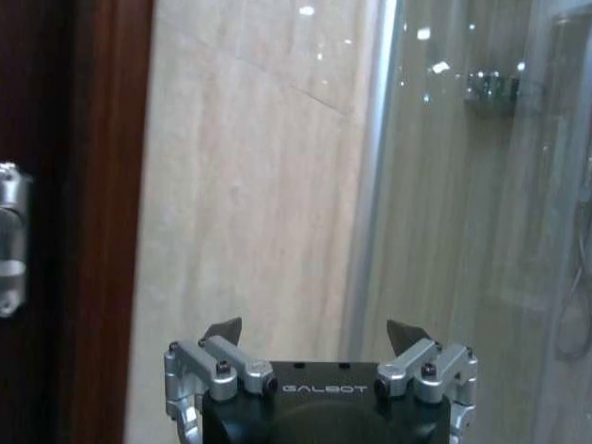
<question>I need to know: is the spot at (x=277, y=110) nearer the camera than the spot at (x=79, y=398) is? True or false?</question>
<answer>false</answer>
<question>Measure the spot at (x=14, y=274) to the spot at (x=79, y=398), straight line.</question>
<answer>16.6 cm</answer>
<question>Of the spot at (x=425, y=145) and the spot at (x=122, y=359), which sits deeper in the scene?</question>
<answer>the spot at (x=425, y=145)</answer>
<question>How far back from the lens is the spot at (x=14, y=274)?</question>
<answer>43.0 cm</answer>
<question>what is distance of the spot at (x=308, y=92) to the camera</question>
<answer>61.8 cm</answer>
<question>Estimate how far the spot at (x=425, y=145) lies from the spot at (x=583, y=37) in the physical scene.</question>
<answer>28.3 cm</answer>
